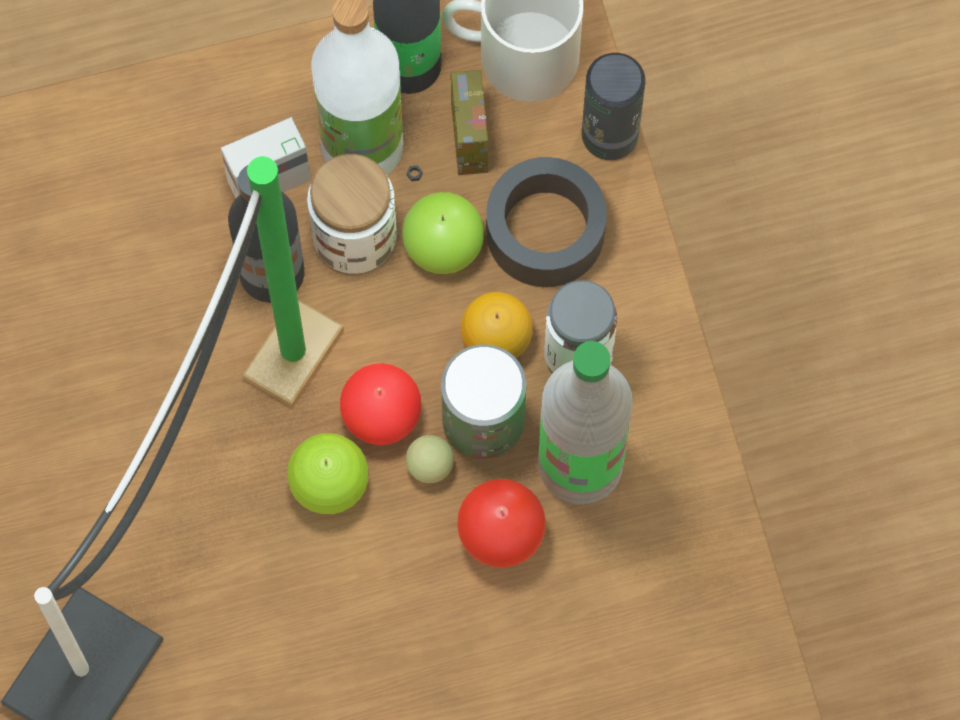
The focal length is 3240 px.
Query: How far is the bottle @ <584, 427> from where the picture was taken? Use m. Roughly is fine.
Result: 2.7 m
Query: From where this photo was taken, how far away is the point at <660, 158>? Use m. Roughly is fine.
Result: 3.9 m
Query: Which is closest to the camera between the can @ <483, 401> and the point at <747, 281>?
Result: the can @ <483, 401>
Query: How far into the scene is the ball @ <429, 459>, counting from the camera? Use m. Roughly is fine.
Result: 2.9 m
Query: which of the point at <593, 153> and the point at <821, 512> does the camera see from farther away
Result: the point at <821, 512>
